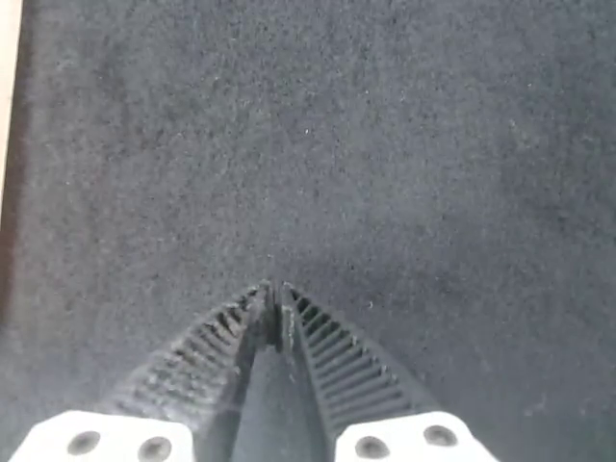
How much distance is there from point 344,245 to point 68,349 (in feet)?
0.293

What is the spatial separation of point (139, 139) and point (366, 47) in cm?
7.6

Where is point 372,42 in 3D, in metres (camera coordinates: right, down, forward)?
(0.022, -0.057, 0.137)

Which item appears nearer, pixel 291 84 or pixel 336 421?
pixel 336 421

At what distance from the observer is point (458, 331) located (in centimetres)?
12.8

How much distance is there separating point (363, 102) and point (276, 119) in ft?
0.089

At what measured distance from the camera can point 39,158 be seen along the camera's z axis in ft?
0.459

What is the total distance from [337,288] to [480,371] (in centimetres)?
4.7

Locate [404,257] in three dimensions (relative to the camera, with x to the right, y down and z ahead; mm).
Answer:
(30, 10, 130)

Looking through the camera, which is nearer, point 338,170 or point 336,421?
point 336,421

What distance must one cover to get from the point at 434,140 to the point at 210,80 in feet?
0.238

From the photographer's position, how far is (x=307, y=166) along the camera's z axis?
133 mm

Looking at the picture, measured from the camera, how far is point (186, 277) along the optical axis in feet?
0.433

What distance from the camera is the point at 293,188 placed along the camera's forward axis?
13.3 centimetres

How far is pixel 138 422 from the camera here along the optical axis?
0.077 metres

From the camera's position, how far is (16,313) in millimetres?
136

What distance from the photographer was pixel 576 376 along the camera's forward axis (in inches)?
4.93

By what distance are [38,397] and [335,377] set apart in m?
0.100

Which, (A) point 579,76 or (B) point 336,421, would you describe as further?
(A) point 579,76

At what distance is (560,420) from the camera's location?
0.408 feet

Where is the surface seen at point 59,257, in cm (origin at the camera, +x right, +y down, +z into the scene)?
(-7.6, 1.0, 13.7)
